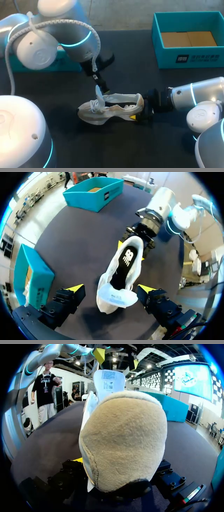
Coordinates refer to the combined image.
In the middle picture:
Question: For this image, determine the depth of the insole seen at column 128, row 259. I need it in centimetres. Tell me briefly.
Answer: Depth: 27.0 cm.

Question: How far apart, point to point, are the point at column 159, row 236 and the insole seen at column 128, row 259 (centimetres)? Tell me briefly.
Answer: Approximately 26.3 cm.

Question: distance camera the point at column 65, row 223
I need it in centimetres. Tell me briefly.
Answer: Around 35.6 cm.

Question: Can you tell how far the point at column 112, row 222 is from the camera (centimetres)? Tell me briefly.
Answer: Depth: 35.9 cm.

Question: What's the length of the vector from the point at column 65, row 223 to the point at column 169, row 237 (centimetres)? Tell me briefly.
Answer: Estimated: 65.9 cm.

Question: Do you think the point at column 159, row 236 or the point at column 122, row 265 is closer to the camera? Tell me briefly.
Answer: The point at column 122, row 265 is closer.

